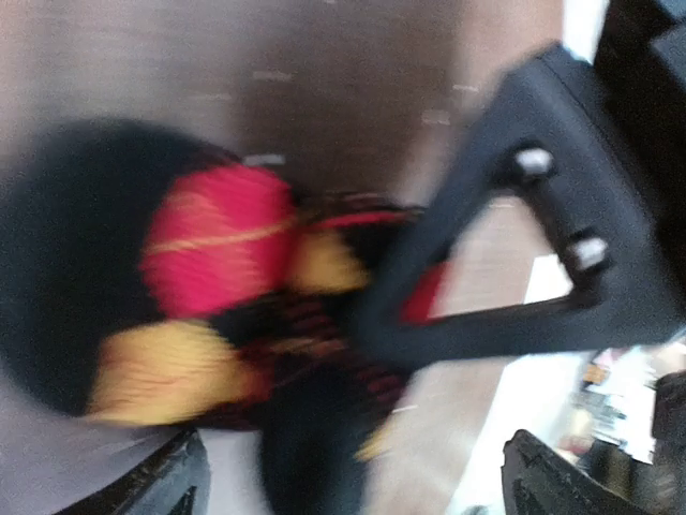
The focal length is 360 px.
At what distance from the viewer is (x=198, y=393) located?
88mm

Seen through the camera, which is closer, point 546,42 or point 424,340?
point 424,340

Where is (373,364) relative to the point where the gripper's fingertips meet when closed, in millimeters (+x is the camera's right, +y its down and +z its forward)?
(5, -27, 1)

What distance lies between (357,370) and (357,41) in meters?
0.096

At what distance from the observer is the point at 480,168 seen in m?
0.072

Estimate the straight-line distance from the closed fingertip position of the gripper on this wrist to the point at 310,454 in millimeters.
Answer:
13

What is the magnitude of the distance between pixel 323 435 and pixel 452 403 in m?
0.125

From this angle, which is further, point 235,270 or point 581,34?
point 581,34

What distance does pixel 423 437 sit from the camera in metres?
0.183

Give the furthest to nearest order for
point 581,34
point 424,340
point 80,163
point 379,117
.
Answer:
point 581,34, point 379,117, point 424,340, point 80,163

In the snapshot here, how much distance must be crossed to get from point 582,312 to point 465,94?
4.10 inches

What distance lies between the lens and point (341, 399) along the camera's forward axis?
93 mm

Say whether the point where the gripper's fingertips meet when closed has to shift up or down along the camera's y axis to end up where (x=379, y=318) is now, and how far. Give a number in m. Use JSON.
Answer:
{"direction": "up", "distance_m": 0.040}

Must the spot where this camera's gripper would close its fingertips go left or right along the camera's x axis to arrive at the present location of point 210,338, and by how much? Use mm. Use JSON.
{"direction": "left", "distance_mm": 38}

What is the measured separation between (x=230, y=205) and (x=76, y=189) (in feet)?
0.125

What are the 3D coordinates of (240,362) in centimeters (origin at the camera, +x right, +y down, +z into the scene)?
(-3.1, 2.6, 9.6)

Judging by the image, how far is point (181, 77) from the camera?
70 millimetres

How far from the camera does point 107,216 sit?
6.9cm

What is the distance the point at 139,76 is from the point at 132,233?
0.120 ft

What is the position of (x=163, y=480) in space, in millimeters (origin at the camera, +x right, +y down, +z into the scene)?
(-45, 50, 68)

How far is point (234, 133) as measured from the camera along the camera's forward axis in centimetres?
8.2

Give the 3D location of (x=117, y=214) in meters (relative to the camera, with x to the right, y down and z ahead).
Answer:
(-0.054, -0.013, 0.070)

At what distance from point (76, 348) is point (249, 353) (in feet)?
0.157

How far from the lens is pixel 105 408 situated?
7.6cm

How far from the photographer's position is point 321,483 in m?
0.087

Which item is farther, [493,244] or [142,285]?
[493,244]

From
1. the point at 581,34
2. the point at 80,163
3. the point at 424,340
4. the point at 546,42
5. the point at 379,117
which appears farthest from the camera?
the point at 581,34
